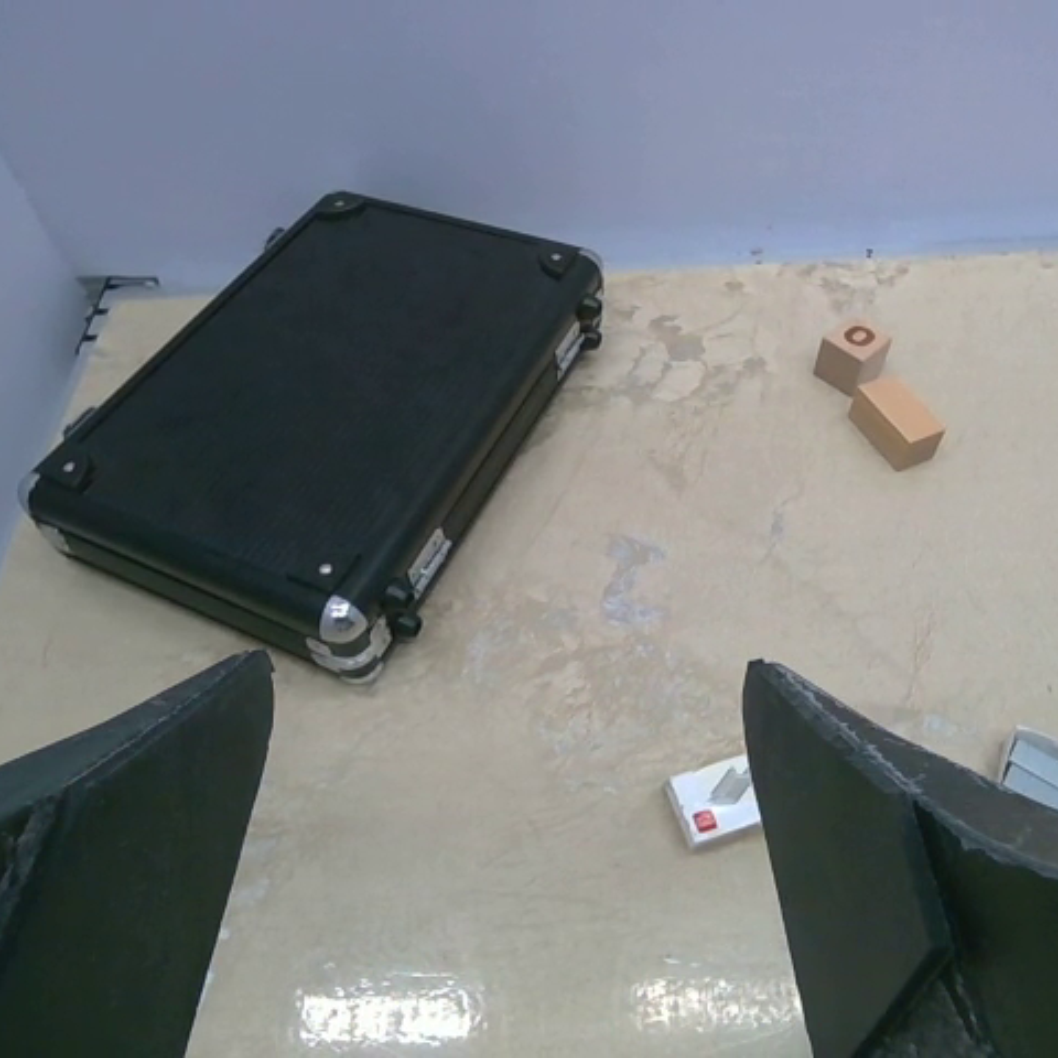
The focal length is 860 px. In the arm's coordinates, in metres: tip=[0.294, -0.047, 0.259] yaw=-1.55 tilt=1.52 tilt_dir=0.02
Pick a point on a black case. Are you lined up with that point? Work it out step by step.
Black case: pixel (287, 472)
Going straight down, the gripper lands at: (561, 983)
Error right in the picture: about -0.130 m
Error up in the picture: about 0.219 m
Picture right, in the arm's axes = (cos(yaw), sin(yaw)) = (cos(-1.55), sin(-1.55)) = (0.021, -1.000)
Picture up, in the arm's axes = (-sin(yaw), cos(yaw)) = (1.000, 0.021)
Move = error right * picture right + error up * picture up = -0.130 * (0.021, -1.000) + 0.219 * (1.000, 0.021) = (0.216, 0.135) m
Goal = tip + move = (0.294, -0.047) + (0.216, 0.135) = (0.510, 0.088) m
Distance to move = sqrt(0.216^2 + 0.135^2) = 0.255 m
Lined up (within 0.02 m)? 0.255 >= 0.02, so no
